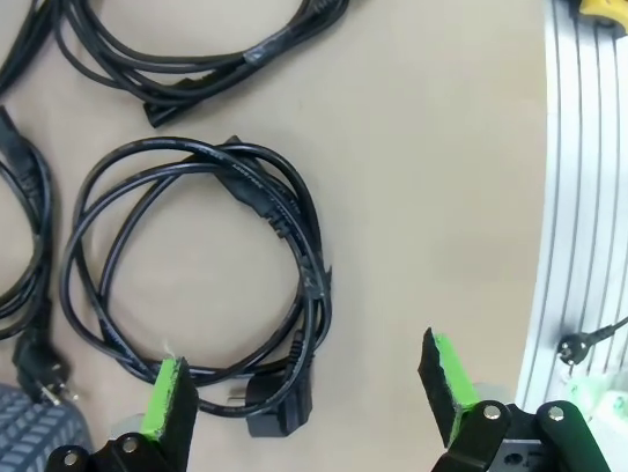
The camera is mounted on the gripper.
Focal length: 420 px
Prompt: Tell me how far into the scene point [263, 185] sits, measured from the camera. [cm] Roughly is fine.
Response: Around 21cm

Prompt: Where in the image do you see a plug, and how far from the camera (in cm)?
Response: [280, 400], 22cm

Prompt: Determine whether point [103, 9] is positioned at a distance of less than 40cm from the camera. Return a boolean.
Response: True

